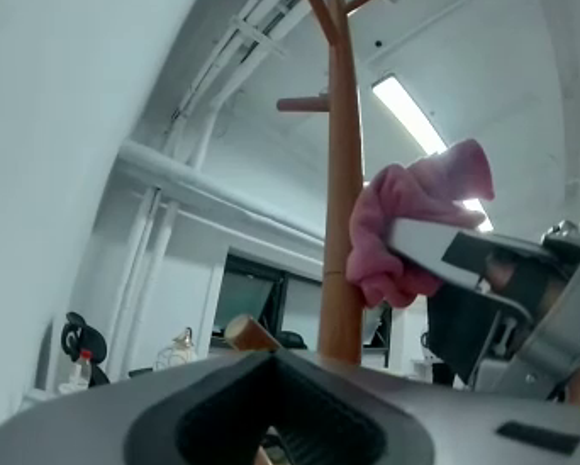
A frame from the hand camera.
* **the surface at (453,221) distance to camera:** 0.16 m.
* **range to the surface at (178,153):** 1.81 m.
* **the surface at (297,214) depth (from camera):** 2.70 m.
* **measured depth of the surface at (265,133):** 2.57 m.
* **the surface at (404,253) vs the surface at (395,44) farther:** The surface at (395,44).
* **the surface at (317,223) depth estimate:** 2.90 m.
